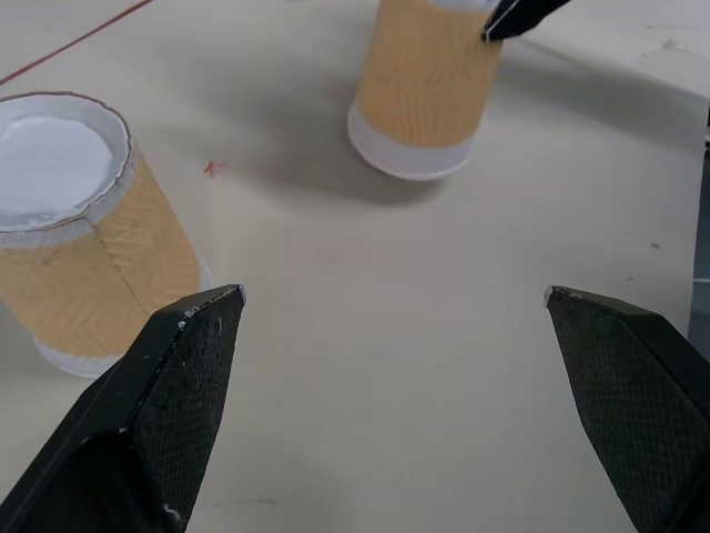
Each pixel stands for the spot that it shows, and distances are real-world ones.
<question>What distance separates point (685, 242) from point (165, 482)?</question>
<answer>The vector from point (685, 242) to point (165, 482) has a length of 11.5 inches.</answer>
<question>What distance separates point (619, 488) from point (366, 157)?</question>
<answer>The vector from point (619, 488) to point (366, 157) has a length of 7.4 inches.</answer>
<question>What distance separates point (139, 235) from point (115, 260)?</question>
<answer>The vector from point (139, 235) to point (115, 260) has a length of 0.4 inches.</answer>
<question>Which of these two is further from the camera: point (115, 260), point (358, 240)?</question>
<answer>Of point (115, 260) and point (358, 240), the one with the larger depth is point (358, 240).</answer>
